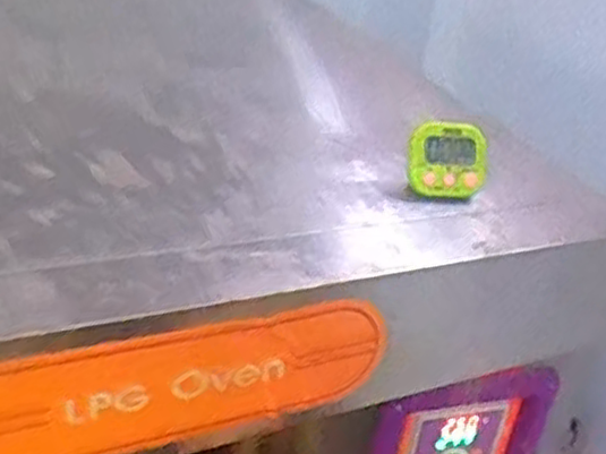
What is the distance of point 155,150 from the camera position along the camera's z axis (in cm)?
66.8

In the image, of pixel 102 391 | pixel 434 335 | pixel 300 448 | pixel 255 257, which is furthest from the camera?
pixel 300 448

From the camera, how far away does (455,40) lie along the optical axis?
1431 mm

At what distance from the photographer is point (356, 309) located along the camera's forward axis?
557 millimetres

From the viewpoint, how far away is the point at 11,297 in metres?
0.489

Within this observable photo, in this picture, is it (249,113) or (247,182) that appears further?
(249,113)

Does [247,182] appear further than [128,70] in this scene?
No

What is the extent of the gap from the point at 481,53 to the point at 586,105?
32.3cm

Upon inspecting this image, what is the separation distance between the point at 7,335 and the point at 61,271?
0.200 ft

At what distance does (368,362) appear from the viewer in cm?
58.8

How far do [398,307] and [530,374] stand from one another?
183 mm

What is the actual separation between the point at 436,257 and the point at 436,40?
987 millimetres

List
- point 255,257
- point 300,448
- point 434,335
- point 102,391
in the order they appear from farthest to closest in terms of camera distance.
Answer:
1. point 300,448
2. point 434,335
3. point 255,257
4. point 102,391

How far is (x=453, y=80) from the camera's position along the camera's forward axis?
1.495m

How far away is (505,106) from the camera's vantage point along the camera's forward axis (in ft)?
4.430

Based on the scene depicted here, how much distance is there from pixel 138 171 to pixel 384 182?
0.637 ft

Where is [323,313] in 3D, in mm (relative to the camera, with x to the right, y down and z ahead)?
(14, 57, 548)

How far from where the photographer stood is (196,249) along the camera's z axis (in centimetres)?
56.1

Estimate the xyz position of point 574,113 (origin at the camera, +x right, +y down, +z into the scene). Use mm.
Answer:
(386, -162, 1144)

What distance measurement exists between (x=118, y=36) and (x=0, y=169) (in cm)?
32.6

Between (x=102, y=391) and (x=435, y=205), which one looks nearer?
(x=102, y=391)

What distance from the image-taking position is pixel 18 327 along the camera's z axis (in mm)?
471

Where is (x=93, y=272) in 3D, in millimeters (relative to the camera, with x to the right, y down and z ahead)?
(-128, 28, 521)
